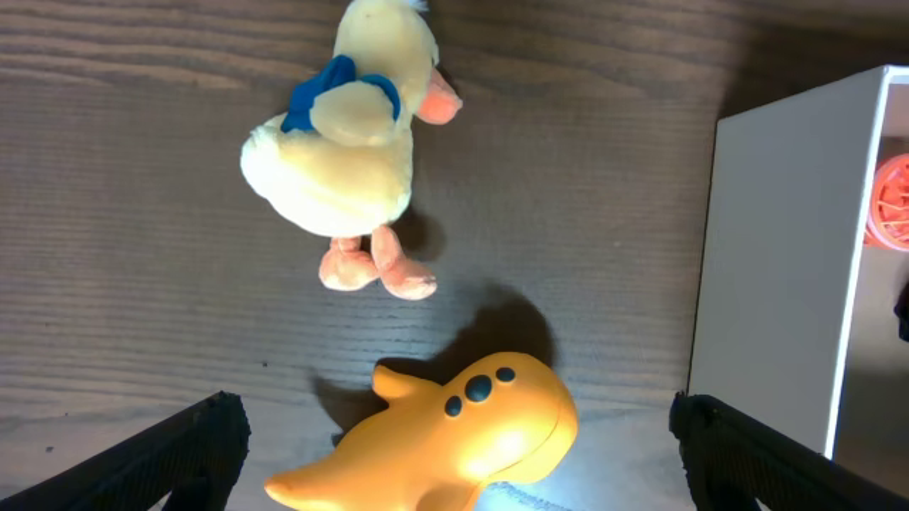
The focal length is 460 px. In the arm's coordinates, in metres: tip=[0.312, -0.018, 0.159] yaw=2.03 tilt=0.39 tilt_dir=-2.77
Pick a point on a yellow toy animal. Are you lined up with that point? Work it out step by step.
Yellow toy animal: at (456, 425)
Spot straight below the gripper: (445, 295)
Offset right in the image ≈ 0.004 m
Offset up in the image ≈ -0.052 m
Image right, in the arm's axes = (cos(yaw), sin(yaw)) = (cos(2.03), sin(2.03)) = (-0.443, 0.896)
Image up, in the arm's axes = (-sin(yaw), cos(yaw)) = (-0.896, -0.443)
Move = offset right × image right + offset up × image up = 0.004 × (-0.443, 0.896) + (-0.052) × (-0.896, -0.443) = (0.045, 0.027) m
New position = tip + move = (0.312, -0.018) + (0.045, 0.027) = (0.357, 0.009) m
Distance to move = √(0.045² + 0.027²) = 0.052 m
Lined up (within 0.02 m)? 0.052 ≥ 0.02, so no
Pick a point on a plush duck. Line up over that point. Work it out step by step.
Plush duck: at (348, 135)
Spot straight below the gripper: (445, 295)
Offset right in the image ≈ -0.040 m
Offset up in the image ≈ 0.075 m
Image right, in the arm's axes = (cos(yaw), sin(yaw)) = (cos(2.03), sin(2.03)) = (-0.443, 0.896)
Image up, in the arm's axes = (-sin(yaw), cos(yaw)) = (-0.896, -0.443)
Move = offset right × image right + offset up × image up = -0.040 × (-0.443, 0.896) + 0.075 × (-0.896, -0.443) = (-0.049, -0.069) m
New position = tip + move = (0.312, -0.018) + (-0.049, -0.069) = (0.263, -0.087) m
Distance to move = √((-0.049)² + (-0.069)²) = 0.085 m
Lined up before moving (within 0.02 m)? 0.085 ≥ 0.02, so no
